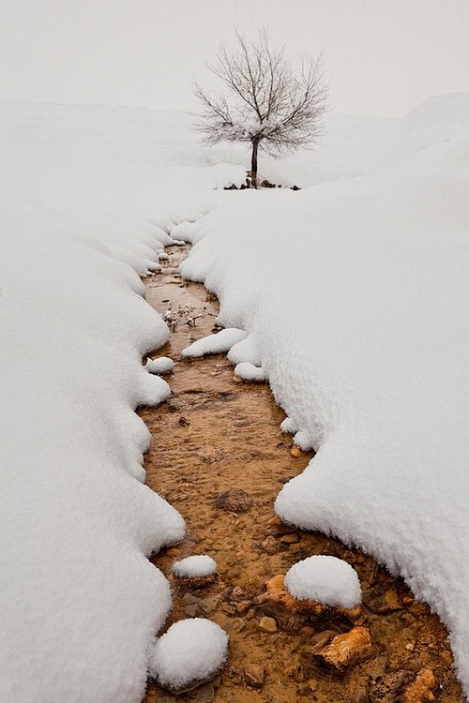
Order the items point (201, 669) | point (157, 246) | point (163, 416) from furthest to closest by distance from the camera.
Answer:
point (157, 246) → point (163, 416) → point (201, 669)

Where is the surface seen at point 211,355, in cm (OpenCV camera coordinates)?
(-20, 4, 405)

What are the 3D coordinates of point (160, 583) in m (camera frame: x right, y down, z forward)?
(-0.29, 0.92, 1.80)

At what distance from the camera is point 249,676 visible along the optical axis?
155 centimetres

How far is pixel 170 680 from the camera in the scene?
1.50 metres

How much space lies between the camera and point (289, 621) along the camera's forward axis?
172 centimetres

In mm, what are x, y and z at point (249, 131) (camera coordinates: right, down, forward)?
(545, -8238, 17031)

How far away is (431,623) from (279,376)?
184 cm

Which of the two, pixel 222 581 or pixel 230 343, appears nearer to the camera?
pixel 222 581

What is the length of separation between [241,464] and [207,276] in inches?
144

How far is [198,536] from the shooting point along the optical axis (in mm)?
2156

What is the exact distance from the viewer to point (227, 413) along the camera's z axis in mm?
3168

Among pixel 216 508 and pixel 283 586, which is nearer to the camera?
pixel 283 586

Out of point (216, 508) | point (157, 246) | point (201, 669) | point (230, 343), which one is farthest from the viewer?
point (157, 246)

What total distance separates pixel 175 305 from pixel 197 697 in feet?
13.9

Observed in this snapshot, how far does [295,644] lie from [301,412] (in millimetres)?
1388

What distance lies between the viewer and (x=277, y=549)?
2074 mm

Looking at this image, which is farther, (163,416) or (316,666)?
(163,416)

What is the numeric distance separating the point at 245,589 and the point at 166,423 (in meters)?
1.39

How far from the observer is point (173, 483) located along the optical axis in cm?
250

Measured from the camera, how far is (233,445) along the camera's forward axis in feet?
9.25

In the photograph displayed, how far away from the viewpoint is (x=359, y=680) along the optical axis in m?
1.51

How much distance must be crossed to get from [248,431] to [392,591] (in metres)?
1.35
